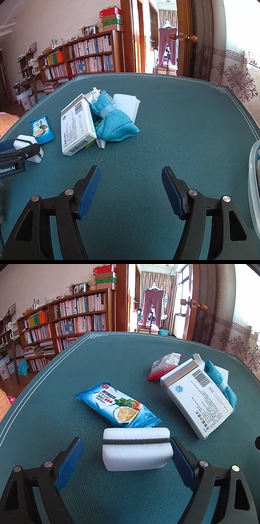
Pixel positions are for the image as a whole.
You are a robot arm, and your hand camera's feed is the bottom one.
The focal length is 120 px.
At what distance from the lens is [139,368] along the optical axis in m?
0.265

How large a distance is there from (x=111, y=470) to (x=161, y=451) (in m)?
0.058

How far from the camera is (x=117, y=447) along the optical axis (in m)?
0.089

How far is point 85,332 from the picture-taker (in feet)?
4.204

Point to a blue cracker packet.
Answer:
(118,407)

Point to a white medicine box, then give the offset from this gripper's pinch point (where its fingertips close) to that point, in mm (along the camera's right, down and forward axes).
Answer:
[198,398], offset (93, -42, 18)

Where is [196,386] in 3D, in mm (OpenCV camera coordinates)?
(90, -12, 151)

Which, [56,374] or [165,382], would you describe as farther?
[56,374]

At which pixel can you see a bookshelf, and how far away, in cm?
[70, 322], 120.6 cm

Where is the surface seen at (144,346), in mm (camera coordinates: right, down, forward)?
(46, -152, 369)

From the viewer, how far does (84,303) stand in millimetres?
1057

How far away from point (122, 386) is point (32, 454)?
184mm

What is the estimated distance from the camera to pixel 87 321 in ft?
3.938

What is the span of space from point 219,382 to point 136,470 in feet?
0.575

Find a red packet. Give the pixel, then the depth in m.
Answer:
(163, 365), 0.209 m

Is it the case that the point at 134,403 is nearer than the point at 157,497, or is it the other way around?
the point at 157,497

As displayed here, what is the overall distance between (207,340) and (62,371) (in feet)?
3.443

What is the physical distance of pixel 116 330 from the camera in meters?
1.367

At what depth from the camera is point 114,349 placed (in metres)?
0.345

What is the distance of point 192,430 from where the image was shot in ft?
0.502
